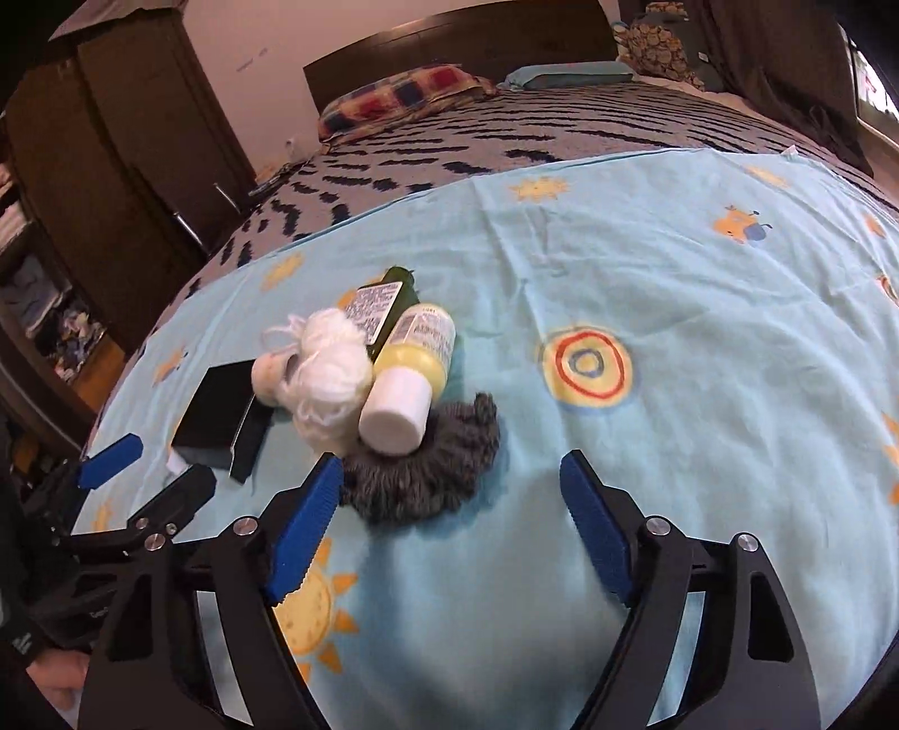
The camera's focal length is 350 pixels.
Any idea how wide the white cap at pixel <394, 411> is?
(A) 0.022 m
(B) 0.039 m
A
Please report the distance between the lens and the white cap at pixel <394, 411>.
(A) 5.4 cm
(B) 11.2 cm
B
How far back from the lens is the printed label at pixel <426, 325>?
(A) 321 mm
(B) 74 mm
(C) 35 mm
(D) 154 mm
D
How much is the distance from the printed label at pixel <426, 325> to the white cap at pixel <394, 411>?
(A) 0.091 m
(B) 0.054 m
B
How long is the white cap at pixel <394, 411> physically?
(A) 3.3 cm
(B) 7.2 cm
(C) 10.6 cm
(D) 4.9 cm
A
